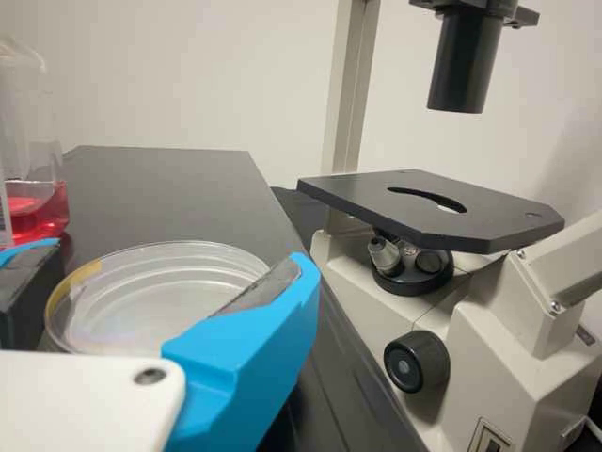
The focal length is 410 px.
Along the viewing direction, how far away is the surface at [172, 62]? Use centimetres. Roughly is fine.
Estimated at 81 centimetres.
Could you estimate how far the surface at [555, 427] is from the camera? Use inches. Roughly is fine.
I'd say 11 inches.
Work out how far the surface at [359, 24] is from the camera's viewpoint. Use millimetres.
Roughly 399 millimetres from the viewpoint.
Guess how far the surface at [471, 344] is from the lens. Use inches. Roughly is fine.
Around 11 inches.
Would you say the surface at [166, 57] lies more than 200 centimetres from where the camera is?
no
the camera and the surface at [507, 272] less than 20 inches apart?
yes
